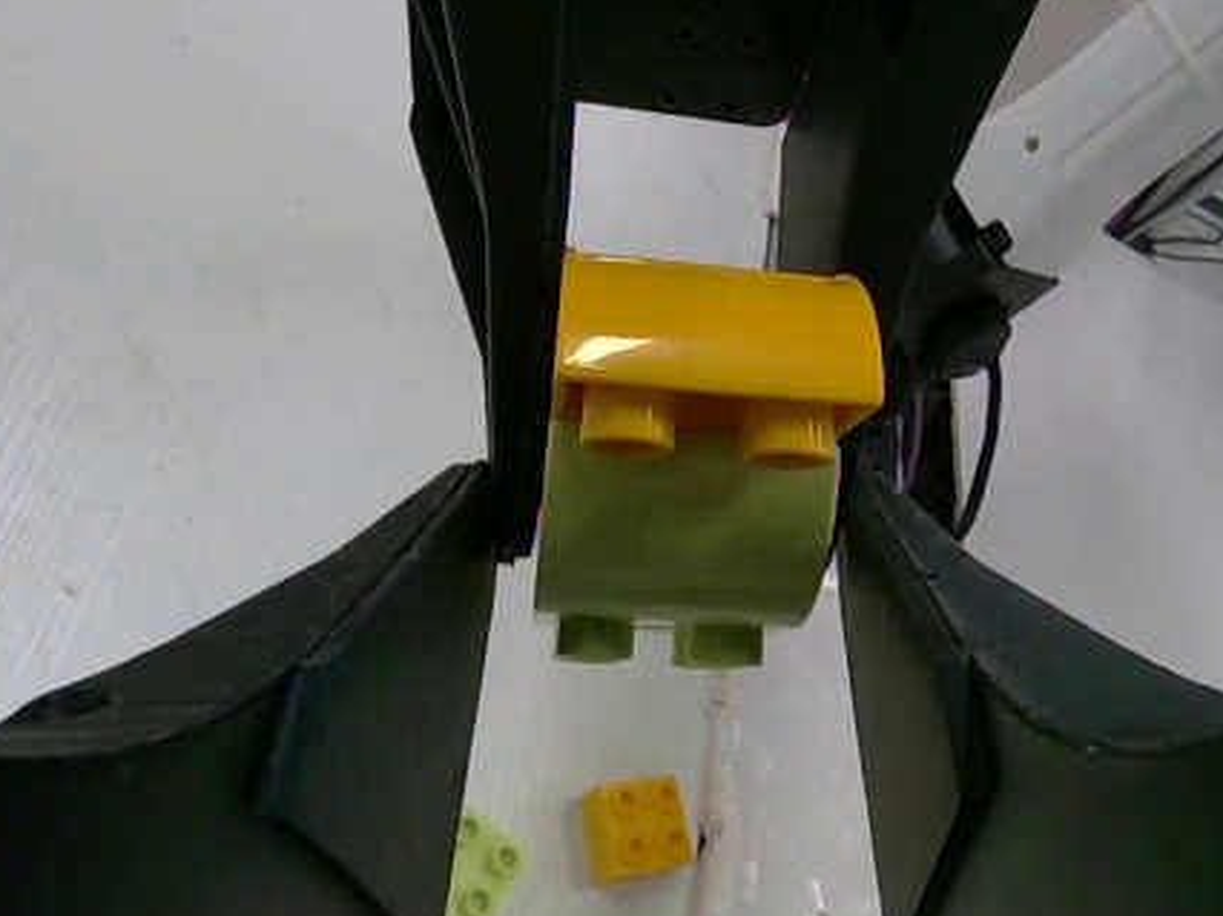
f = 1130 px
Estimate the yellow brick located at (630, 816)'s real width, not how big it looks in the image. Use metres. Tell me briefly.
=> The width of the yellow brick located at (630, 816) is 0.034 metres.
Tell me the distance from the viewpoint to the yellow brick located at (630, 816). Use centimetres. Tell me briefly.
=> The yellow brick located at (630, 816) appears at a camera distance of 39.8 centimetres.
